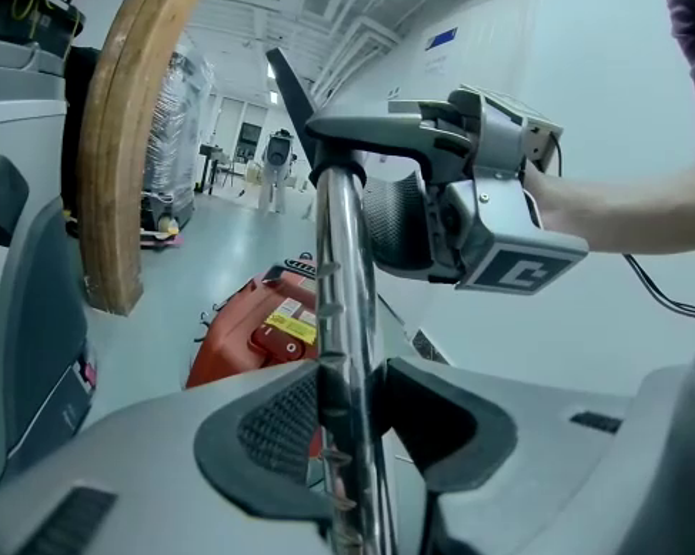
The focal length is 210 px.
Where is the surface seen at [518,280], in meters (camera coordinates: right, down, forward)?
(0.098, 0.003, 0.104)

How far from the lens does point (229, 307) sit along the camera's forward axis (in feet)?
0.815

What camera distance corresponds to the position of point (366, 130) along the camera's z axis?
0.357ft

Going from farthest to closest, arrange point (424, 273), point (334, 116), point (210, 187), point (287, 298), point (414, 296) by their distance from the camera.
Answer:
point (210, 187), point (414, 296), point (287, 298), point (424, 273), point (334, 116)

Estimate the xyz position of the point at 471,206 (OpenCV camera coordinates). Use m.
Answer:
(0.061, -0.034, 0.092)

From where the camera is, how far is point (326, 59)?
236.9cm

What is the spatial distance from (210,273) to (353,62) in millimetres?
3103

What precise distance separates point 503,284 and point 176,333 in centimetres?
83.1

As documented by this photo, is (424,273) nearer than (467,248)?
No

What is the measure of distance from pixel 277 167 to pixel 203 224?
1439 mm

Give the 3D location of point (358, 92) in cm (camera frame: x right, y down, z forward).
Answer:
(13.0, -230.7, 213.8)

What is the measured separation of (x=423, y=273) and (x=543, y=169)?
13.5 centimetres

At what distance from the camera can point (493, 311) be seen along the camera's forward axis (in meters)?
0.661

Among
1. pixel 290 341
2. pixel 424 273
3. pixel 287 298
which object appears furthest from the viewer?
pixel 287 298

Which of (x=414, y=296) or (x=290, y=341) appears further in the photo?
(x=414, y=296)

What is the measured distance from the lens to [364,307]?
0.100m

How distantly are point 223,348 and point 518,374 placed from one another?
2.577 feet

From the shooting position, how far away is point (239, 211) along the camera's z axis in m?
1.995

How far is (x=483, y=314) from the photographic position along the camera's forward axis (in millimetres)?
696

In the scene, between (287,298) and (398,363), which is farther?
(287,298)

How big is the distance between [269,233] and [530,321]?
5.920 feet

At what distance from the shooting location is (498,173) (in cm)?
9.3

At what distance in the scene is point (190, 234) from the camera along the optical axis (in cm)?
119.3
